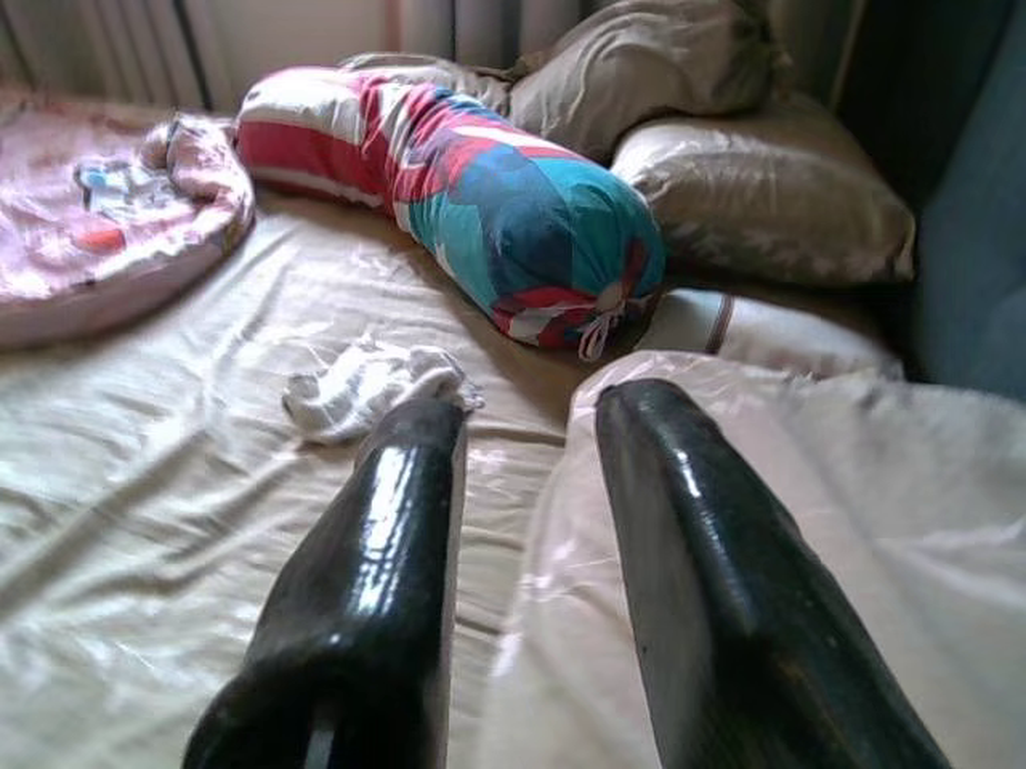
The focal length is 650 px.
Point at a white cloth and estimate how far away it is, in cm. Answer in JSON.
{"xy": [337, 404], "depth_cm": 65.6}
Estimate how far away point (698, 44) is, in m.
0.877
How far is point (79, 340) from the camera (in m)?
0.759
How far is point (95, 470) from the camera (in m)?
0.598
